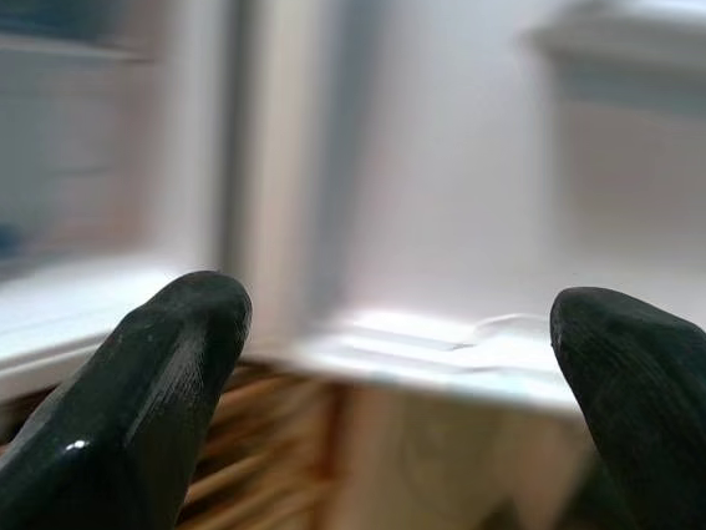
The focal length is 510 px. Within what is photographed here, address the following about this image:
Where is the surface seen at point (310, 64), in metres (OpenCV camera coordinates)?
(-0.029, -0.140, 0.347)

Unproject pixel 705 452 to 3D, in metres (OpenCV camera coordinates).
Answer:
(0.043, 0.023, 0.061)

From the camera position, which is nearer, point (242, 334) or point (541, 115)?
point (242, 334)

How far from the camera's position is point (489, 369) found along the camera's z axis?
341 mm

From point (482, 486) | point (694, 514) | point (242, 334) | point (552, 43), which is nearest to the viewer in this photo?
point (694, 514)

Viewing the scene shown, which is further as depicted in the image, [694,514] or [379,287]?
[379,287]

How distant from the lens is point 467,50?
312 mm

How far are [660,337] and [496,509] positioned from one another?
3.056 feet

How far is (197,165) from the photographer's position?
0.464 meters

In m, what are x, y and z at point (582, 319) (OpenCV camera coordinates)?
(0.041, 0.010, 0.090)

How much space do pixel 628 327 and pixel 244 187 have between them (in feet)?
1.218

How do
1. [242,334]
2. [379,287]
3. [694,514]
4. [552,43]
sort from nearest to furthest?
[694,514] < [242,334] < [552,43] < [379,287]

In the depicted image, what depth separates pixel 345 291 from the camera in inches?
15.00

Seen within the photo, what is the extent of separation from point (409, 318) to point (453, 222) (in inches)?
3.10

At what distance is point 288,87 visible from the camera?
1.188ft

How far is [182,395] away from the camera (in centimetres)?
7.3

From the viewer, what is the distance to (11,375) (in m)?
0.327

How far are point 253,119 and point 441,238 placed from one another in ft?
0.569

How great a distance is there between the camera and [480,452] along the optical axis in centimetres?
82.3

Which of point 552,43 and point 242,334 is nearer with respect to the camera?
point 242,334

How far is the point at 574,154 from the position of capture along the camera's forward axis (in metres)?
0.331
